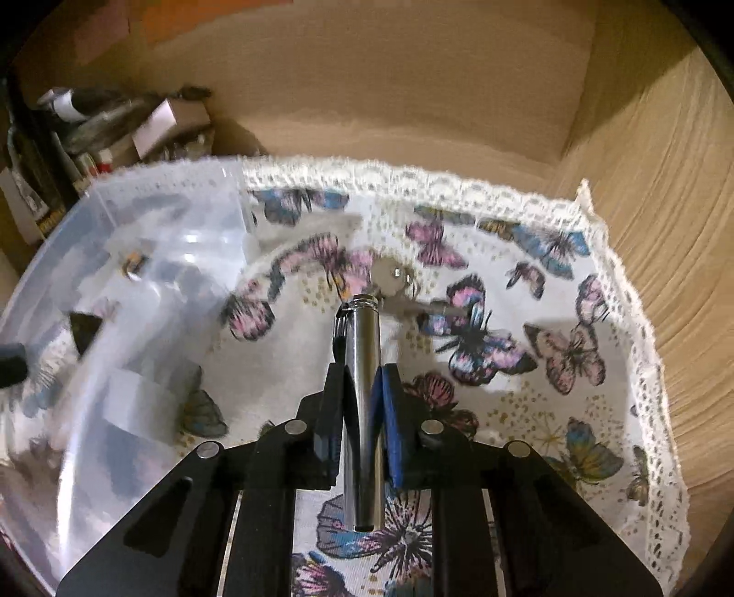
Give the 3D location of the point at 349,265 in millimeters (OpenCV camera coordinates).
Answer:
(-7, -27, 193)

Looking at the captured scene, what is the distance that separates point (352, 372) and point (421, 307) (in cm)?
7.9

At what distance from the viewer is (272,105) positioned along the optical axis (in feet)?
0.831

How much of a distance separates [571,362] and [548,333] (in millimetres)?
27

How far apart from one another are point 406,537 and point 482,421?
72 mm

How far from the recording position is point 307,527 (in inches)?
3.90

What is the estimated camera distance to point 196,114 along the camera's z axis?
0.758 ft

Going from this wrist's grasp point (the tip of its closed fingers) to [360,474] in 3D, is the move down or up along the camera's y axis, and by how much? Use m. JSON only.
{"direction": "down", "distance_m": 0.025}

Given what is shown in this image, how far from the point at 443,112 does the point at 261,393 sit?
12.03 inches

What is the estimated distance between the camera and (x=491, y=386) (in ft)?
0.469

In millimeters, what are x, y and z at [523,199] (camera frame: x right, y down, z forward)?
(157, -100, 225)

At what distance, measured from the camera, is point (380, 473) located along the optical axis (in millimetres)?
91

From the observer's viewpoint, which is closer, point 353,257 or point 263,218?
point 353,257

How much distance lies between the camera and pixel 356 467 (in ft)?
0.297

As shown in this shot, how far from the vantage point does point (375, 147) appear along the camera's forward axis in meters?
0.287

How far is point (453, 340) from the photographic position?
6.33 inches

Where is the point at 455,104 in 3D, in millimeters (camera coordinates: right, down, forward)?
(100, -211, 232)

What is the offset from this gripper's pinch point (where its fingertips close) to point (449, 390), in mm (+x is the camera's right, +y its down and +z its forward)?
(47, 9, 13)

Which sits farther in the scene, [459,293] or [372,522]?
[459,293]

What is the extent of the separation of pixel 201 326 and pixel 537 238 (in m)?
0.275

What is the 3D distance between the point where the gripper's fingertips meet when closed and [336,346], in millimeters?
21

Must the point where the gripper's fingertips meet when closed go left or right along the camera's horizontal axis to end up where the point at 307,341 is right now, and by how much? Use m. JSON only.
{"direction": "left", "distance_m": 0.031}

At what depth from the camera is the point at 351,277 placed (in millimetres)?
187

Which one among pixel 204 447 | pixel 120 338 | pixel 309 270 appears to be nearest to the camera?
pixel 204 447

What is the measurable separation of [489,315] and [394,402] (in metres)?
0.112

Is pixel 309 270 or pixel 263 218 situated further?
pixel 263 218

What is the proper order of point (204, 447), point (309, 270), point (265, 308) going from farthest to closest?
point (309, 270) → point (265, 308) → point (204, 447)
